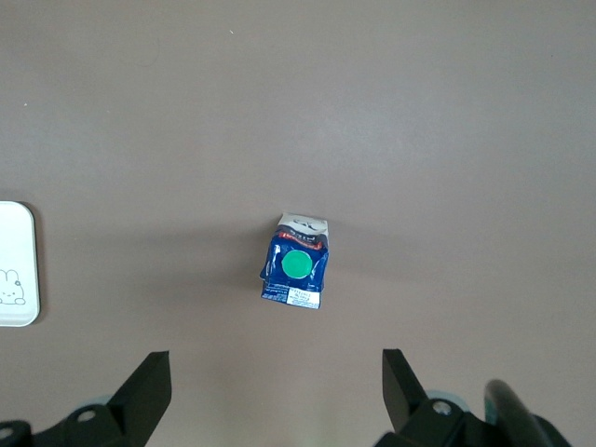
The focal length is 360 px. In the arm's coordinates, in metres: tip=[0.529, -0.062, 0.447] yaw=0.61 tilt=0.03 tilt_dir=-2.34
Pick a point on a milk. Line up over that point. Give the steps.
Milk: pixel (298, 264)
Going straight down, the gripper lands at: (295, 250)
Error right in the image ≈ 0.002 m
Error up in the image ≈ -0.016 m
Image right, in the arm's axes = (cos(yaw), sin(yaw)) = (cos(0.61), sin(0.61)) = (0.820, 0.573)
Image up, in the arm's axes = (-sin(yaw), cos(yaw)) = (-0.573, 0.820)
Move = error right · image right + error up · image up = 0.002 · (0.820, 0.573) + (-0.016) · (-0.573, 0.820) = (0.011, -0.012) m
Target = tip + move = (0.529, -0.062) + (0.011, -0.012) = (0.540, -0.074) m
Length of the move = √(0.011² + (-0.012)²) = 0.016 m
Lined up before the move (within 0.02 m)? 0.016 < 0.02, so yes
